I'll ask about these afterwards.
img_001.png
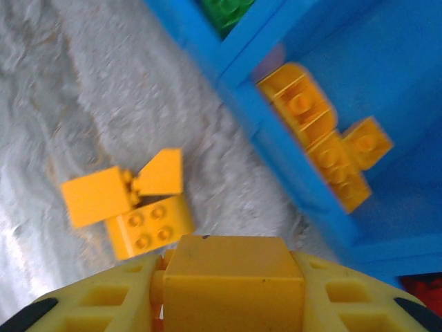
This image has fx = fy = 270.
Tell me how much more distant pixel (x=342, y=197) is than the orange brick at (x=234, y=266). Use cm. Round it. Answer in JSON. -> {"answer_cm": 14}
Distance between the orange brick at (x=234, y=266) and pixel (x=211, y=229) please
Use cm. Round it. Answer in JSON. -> {"answer_cm": 15}
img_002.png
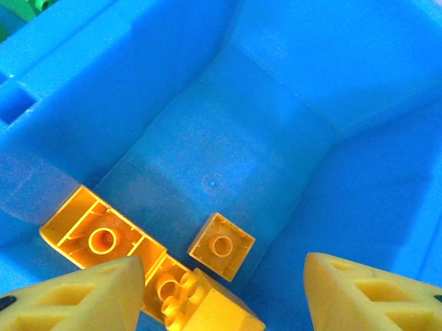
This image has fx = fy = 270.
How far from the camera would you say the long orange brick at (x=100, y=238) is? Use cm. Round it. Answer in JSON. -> {"answer_cm": 14}
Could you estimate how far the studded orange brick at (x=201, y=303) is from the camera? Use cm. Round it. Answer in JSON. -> {"answer_cm": 13}
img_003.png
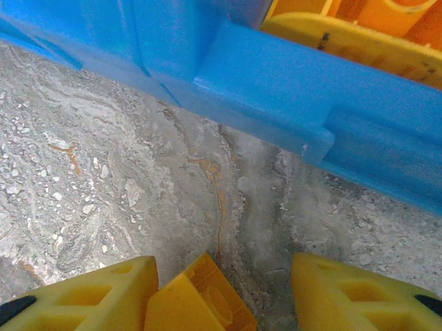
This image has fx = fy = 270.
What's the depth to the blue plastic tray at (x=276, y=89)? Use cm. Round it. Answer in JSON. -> {"answer_cm": 5}
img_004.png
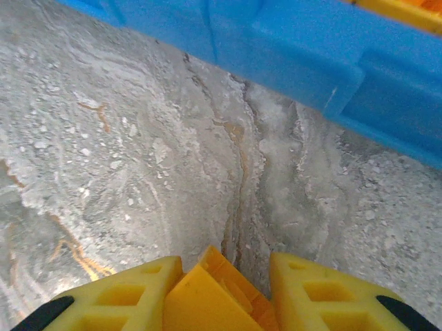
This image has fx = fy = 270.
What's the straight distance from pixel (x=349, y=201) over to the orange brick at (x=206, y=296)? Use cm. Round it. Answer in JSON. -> {"answer_cm": 7}
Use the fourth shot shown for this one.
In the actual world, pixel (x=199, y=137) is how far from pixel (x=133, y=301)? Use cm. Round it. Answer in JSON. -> {"answer_cm": 7}
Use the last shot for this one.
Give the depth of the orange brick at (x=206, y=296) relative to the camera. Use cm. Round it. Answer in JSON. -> {"answer_cm": 7}
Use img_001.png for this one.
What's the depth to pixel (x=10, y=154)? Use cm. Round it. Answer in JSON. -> {"answer_cm": 20}
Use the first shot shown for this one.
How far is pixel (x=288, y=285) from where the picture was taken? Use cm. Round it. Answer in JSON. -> {"answer_cm": 7}
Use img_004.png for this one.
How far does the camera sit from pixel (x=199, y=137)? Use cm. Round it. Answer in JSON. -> {"answer_cm": 12}
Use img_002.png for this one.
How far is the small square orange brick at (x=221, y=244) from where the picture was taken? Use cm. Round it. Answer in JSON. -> {"answer_cm": 18}
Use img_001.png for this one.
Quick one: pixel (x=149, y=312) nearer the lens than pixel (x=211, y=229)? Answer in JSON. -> {"answer": true}
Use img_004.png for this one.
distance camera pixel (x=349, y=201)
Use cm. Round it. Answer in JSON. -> {"answer_cm": 11}
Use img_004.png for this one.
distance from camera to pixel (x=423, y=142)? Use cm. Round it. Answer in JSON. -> {"answer_cm": 8}
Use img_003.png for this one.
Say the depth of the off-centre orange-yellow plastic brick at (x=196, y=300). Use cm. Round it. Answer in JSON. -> {"answer_cm": 7}
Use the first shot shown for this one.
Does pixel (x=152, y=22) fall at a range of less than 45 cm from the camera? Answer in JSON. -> {"answer": true}
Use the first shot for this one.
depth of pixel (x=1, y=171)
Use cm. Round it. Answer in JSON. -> {"answer_cm": 20}
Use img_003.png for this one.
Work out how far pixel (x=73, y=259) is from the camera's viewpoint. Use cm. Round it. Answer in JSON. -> {"answer_cm": 11}
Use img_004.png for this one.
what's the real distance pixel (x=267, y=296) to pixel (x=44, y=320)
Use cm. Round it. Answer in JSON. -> {"answer_cm": 8}
